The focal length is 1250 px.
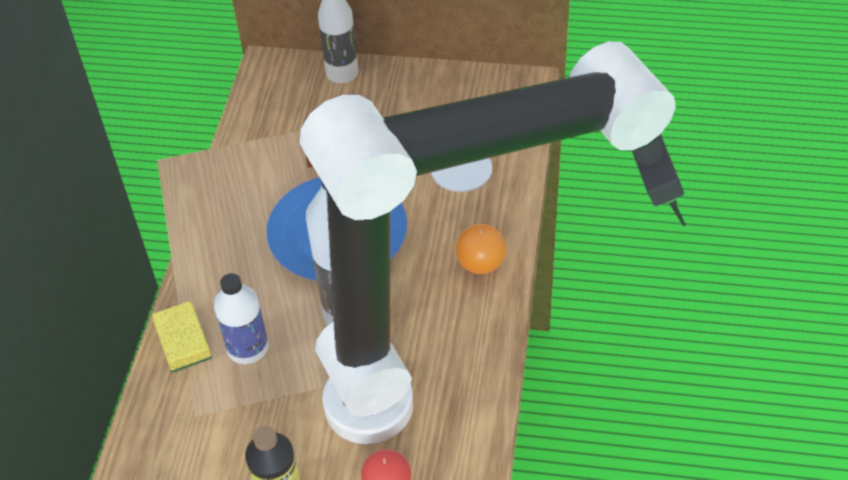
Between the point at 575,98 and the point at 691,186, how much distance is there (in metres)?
1.687

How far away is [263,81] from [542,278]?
822 mm

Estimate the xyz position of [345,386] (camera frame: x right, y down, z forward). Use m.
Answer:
(-0.106, 0.199, 1.690)

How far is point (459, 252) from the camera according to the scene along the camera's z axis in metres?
1.944

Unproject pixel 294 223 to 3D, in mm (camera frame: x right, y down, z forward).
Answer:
(-213, -27, 2051)

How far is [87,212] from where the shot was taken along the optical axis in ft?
8.436

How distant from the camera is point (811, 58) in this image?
346.0cm

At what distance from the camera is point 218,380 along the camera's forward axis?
186.9 centimetres

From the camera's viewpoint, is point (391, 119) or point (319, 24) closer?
point (391, 119)

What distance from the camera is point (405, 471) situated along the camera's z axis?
169.9cm

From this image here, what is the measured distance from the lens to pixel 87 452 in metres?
2.686

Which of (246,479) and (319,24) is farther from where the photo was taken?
(319,24)

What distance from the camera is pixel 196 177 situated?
2.137 m

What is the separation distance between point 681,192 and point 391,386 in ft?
1.579

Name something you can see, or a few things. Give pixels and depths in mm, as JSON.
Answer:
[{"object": "sponge", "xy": [181, 336], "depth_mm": 1886}]

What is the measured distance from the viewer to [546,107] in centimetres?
153.8

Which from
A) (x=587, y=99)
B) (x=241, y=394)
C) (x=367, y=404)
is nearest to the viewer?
(x=587, y=99)

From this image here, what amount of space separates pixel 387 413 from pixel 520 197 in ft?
1.594
